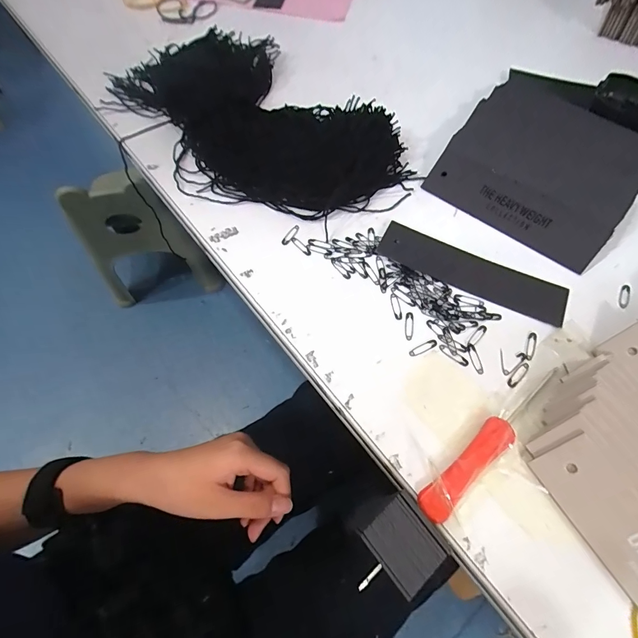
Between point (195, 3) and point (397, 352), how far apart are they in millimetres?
405

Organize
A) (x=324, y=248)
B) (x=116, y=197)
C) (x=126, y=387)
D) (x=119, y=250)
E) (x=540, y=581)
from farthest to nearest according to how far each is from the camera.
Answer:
(x=126, y=387) > (x=119, y=250) > (x=116, y=197) > (x=324, y=248) > (x=540, y=581)

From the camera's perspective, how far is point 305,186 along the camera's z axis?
25.8 cm

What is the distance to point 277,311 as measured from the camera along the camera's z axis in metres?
0.23

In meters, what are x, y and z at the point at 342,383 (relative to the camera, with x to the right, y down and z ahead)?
(0.013, 0.037, 0.209)

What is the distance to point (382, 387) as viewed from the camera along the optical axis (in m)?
0.21

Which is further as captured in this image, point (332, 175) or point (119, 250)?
point (119, 250)

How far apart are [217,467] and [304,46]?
38.5 centimetres

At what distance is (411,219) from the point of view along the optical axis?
0.27 meters

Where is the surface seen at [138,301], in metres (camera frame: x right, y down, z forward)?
(-0.512, -0.048, 1.026)

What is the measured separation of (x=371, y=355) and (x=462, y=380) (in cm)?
5.4

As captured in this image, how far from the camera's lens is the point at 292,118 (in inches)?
10.92

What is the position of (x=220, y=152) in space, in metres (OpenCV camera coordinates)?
(-0.077, -0.130, 0.282)

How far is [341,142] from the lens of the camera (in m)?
0.26

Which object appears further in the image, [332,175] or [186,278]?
[186,278]

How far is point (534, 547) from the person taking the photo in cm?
17.6

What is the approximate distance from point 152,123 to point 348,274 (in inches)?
8.31

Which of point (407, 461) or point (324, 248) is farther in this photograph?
point (324, 248)

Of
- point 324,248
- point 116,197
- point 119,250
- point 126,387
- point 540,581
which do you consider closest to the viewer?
point 540,581

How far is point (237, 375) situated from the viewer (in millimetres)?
987

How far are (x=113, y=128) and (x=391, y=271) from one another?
257 mm

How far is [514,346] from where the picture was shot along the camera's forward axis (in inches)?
8.68

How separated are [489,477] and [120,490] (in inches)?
10.47
